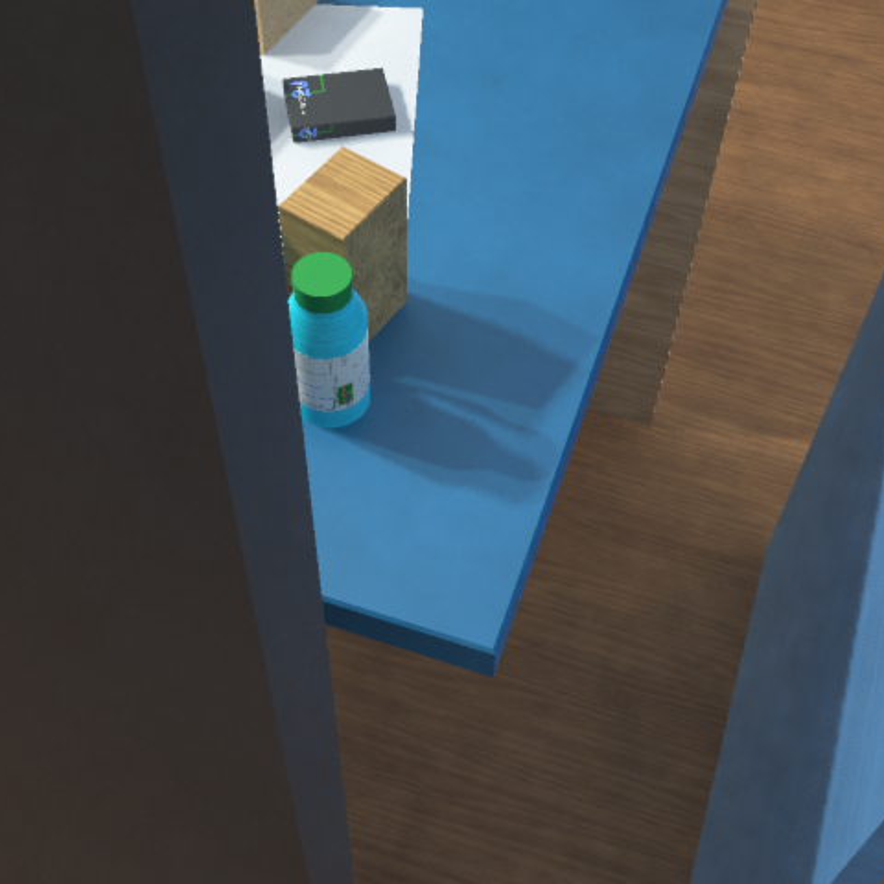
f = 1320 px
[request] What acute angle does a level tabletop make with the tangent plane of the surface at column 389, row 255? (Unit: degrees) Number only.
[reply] 90
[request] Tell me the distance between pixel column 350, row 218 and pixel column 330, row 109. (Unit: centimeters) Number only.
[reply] 20.3
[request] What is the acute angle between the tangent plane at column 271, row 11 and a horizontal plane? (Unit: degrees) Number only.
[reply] 90
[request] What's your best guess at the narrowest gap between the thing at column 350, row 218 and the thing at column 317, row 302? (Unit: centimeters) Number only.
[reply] 0.5
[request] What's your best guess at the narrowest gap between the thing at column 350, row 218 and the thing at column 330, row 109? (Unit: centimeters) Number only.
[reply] 11.5
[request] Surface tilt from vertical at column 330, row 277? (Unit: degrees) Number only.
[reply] 90
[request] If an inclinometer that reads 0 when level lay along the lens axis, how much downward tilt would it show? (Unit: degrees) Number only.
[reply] 55
